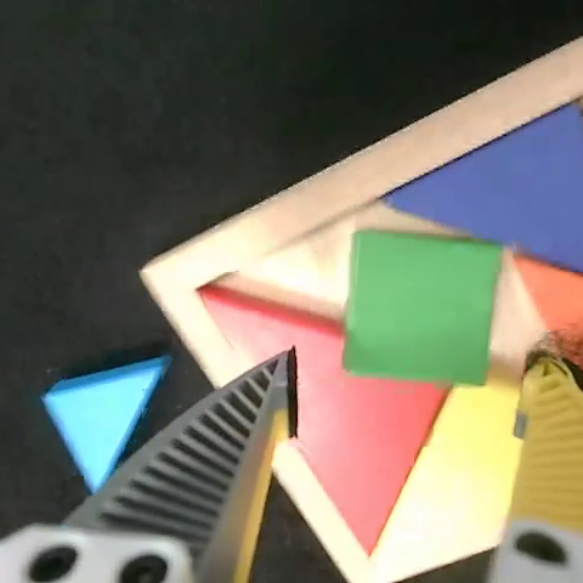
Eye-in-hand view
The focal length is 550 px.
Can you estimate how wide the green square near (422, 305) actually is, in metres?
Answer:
0.034 m
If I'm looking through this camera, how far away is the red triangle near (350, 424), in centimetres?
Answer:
14.6 cm
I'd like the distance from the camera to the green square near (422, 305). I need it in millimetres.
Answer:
132 mm
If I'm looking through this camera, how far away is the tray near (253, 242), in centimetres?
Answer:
13.3 cm
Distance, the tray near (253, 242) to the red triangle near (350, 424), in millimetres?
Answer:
55 mm
